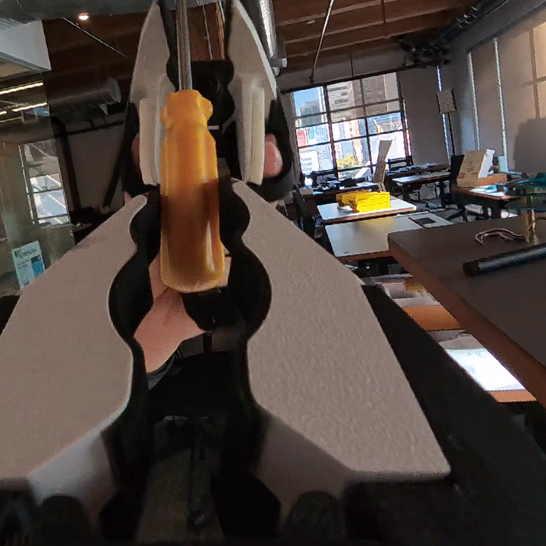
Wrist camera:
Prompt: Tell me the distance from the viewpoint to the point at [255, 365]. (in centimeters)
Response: 8.1 cm

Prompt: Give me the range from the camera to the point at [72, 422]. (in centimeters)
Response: 6.8 cm

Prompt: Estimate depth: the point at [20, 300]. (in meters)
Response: 0.086 m

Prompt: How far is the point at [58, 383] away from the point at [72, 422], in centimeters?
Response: 0.8 cm

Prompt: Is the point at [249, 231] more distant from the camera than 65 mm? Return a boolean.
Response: true

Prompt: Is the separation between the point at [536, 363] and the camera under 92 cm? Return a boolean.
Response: true

